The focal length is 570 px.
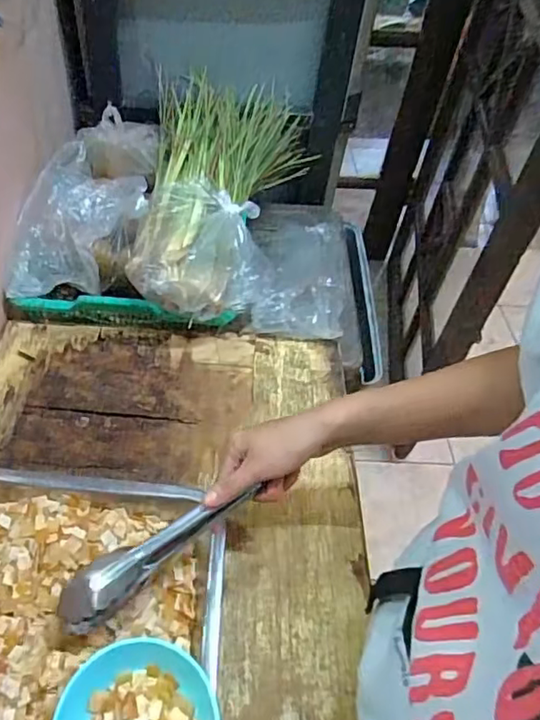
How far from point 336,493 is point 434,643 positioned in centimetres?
29.8

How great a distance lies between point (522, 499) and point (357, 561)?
0.338 meters

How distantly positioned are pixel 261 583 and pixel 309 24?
87.7 centimetres

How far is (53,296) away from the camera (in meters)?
0.714

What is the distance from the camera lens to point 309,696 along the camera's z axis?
19.94 inches

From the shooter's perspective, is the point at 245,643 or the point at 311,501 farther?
the point at 311,501

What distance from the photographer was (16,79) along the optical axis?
73.5 centimetres

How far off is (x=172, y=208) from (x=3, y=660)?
21.93 inches

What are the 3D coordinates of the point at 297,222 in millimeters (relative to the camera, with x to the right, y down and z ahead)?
(45, -251, 1028)

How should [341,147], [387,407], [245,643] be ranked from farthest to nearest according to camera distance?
1. [341,147]
2. [245,643]
3. [387,407]

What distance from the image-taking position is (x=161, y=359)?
2.355 feet

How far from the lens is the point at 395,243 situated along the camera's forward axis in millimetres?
2154

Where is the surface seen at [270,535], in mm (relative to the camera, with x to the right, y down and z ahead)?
(-3, 173, 591)

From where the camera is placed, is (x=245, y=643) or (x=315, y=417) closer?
(x=315, y=417)

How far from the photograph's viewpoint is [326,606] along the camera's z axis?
1.820 feet

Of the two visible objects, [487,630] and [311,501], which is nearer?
[487,630]

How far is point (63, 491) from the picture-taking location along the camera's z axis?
1.816 feet

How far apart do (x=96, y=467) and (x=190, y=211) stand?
36.8 centimetres

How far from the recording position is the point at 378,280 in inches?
85.03

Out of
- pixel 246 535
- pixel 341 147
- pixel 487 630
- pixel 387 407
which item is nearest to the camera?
pixel 487 630

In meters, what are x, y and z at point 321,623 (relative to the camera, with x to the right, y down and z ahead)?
(0.043, 0.236, 0.544)

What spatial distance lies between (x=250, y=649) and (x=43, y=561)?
0.657 feet

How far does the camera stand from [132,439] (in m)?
0.641
